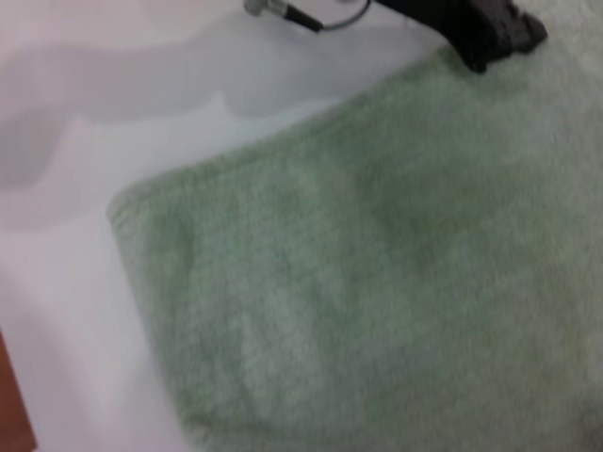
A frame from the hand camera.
Pick the farther one: the surface at (205, 177) or the surface at (392, 394).
The surface at (205, 177)
From the camera's point of view, which is nearer: the surface at (191, 149) or the towel @ (377, 283)?
The towel @ (377, 283)
camera to the surface at (183, 425) distance pls
Measure in cm.
Around 31.2 cm
How far away from the viewer does the surface at (380, 338) sit (cm)?
Around 31.8 cm
How far is the surface at (411, 359) from me, looking through this camera (cm)?
Around 31.2 cm
How much distance separates the camera from the surface at (194, 409) (cm)?
Around 31.4 cm
